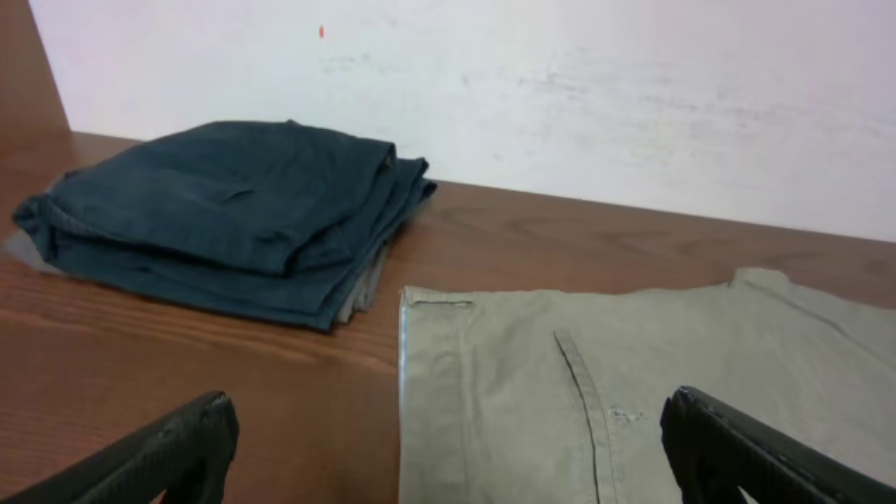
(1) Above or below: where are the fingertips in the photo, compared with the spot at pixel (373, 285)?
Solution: Below.
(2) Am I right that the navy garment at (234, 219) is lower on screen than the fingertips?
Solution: No.
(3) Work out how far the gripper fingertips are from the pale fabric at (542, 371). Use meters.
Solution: 0.231 metres.
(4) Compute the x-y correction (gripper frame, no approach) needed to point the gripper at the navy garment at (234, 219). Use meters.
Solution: Left: 0.171 metres and down: 0.061 metres.
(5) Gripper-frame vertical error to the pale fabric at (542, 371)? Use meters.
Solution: Down: 0.138 metres.
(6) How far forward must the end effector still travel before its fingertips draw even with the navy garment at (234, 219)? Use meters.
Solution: 0.261 metres.
